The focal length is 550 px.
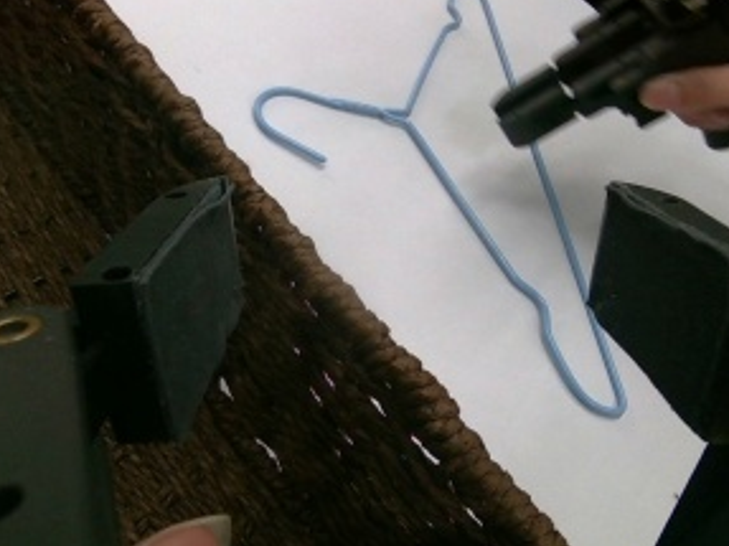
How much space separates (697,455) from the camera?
0.943 ft

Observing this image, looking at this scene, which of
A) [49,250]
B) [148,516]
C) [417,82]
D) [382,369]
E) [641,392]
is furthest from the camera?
[417,82]

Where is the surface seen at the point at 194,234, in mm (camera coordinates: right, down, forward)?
(-27, -6, 90)

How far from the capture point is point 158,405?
8.0 cm

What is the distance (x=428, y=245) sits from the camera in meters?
0.31

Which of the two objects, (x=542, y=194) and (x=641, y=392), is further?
(x=542, y=194)

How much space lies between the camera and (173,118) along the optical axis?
14.4cm

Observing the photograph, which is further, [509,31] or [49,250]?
[509,31]

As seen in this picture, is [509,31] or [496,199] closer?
[496,199]

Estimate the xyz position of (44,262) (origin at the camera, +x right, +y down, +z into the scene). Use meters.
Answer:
(-0.131, -0.004, 0.231)

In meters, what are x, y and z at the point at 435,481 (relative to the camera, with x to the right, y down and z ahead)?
(0.016, 0.047, 0.124)

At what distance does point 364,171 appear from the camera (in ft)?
1.06

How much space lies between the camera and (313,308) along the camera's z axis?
0.13 metres

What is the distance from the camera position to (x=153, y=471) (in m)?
0.20

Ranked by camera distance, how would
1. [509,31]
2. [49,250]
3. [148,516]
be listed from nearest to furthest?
1. [148,516]
2. [49,250]
3. [509,31]

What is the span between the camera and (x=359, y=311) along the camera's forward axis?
0.412 ft

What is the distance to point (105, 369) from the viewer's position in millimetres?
77

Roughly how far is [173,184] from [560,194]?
285 millimetres

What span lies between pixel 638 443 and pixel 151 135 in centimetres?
26.8

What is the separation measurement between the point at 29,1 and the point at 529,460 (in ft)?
0.88

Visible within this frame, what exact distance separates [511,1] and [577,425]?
40.9 centimetres

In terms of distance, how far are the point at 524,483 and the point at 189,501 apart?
0.14 m

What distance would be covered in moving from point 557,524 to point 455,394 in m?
0.07
